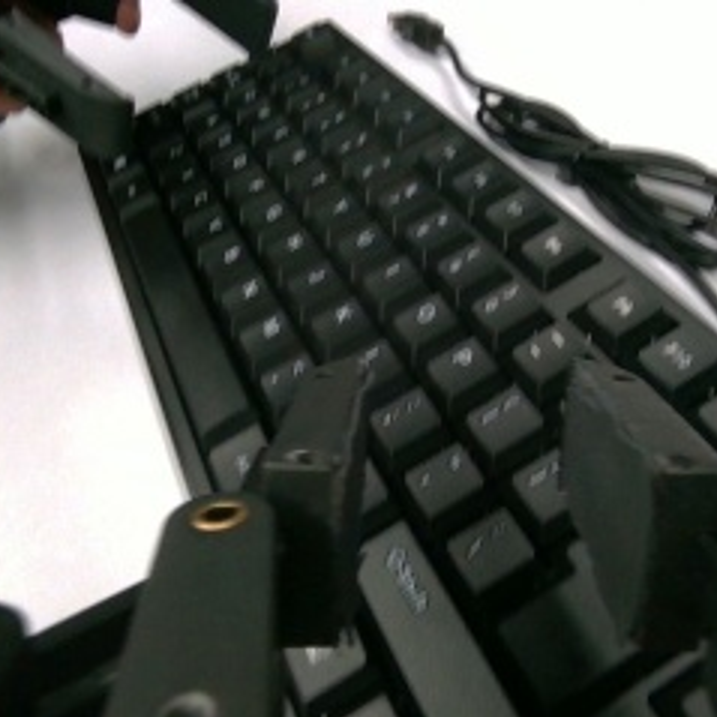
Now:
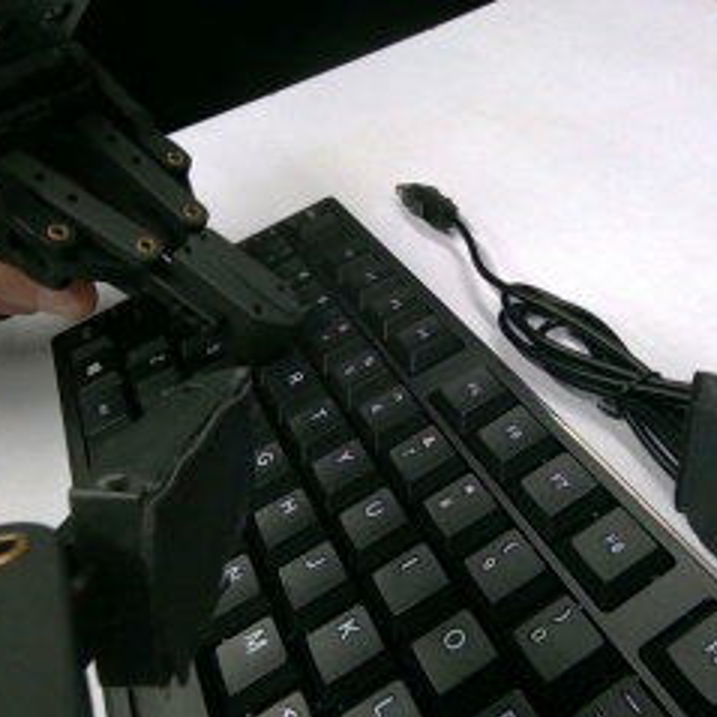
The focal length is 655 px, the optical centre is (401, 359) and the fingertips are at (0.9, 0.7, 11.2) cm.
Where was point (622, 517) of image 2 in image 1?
[562, 227]
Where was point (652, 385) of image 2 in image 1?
[599, 154]
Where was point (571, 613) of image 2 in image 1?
[514, 292]
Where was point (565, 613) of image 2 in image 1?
[508, 293]
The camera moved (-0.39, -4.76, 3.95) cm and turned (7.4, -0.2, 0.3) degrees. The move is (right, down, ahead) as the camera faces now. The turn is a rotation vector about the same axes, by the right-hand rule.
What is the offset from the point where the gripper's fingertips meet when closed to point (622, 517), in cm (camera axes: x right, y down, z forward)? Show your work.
Same point in image 1: (562, 227)
Lens distortion: small
Corrected for the turn = (562, 227) rotated by (-7.4, 0.2, -0.3) degrees = (561, 312)
Disparity in y = 312 - 517 = -205 px
Pixels from centre = 312 - 359 = -47 px
Depth = (focal length * move down - pixels from centre * move ahead) / disparity = (655 * (-4.76) - (-47) * 3.95) / (-205) = (-3117.8 - (-185.65)) / (-205) = -2932.15 / (-205) = 14.3 cm
Right of the camera = (x - centre x) * depth / focal length = (622 - 401) * 14.3 / 655 = 4.8 cm
Down from the camera = (y - centre y) * depth / focal length = (517 - 359) * 14.3 / 655 = 3.4 cm
Offset = (right, down, depth) - fingertips = (4.8, 3.4, 14.3) - (0.9, 0.7, 11.2) = (3.9, 2.7, 3.1) cm
If I closed now, would that point be between the fingertips? no
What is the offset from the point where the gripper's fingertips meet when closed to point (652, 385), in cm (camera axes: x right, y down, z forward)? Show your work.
Same point in image 1: (599, 154)
Lens distortion: small
Corrected for the turn = (599, 154) rotated by (-7.4, 0.2, -0.3) degrees = (594, 243)
Disparity in y = 243 - 385 = -142 px
Pixels from centre = 243 - 359 = -116 px
Depth = (focal length * move down - pixels from centre * move ahead) / disparity = (655 * (-4.76) - (-116) * 3.95) / (-142) = (-3117.8 - (-458.2)) / (-142) = -2659.6 / (-142) = 18.7 cm
Right of the camera = (x - centre x) * depth / focal length = (652 - 401) * 18.7 / 655 = 7.2 cm
Down from the camera = (y - centre y) * depth / focal length = (385 - 359) * 18.7 / 655 = 0.7 cm
Offset = (right, down, depth) - fingertips = (7.2, 0.7, 18.7) - (0.9, 0.7, 11.2) = (6.3, 0.0, 7.5) cm
If I closed now, would that point be between the fingertips? no
